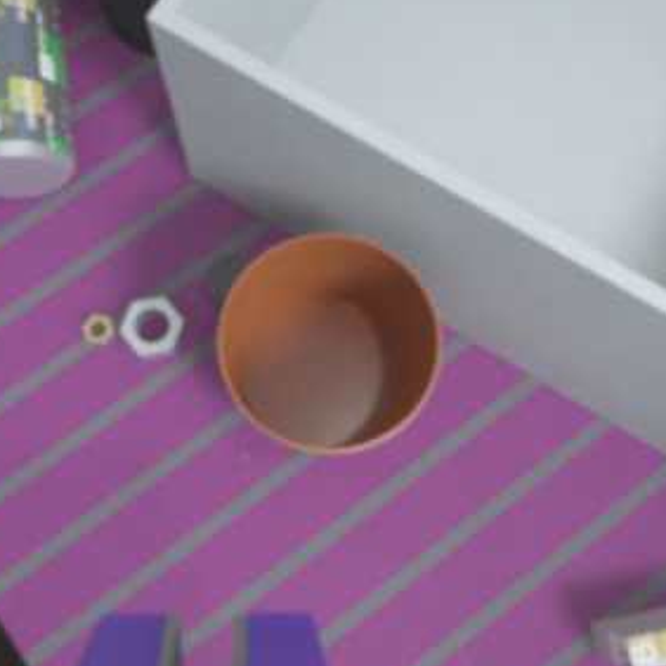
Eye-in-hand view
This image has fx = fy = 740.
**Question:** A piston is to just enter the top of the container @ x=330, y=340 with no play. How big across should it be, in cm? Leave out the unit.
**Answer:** 8.1

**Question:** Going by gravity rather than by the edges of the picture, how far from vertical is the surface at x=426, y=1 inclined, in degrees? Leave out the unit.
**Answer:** 90

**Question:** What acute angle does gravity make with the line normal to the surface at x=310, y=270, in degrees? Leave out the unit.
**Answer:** 87

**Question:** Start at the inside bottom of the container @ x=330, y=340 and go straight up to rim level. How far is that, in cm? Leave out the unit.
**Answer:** 7.6

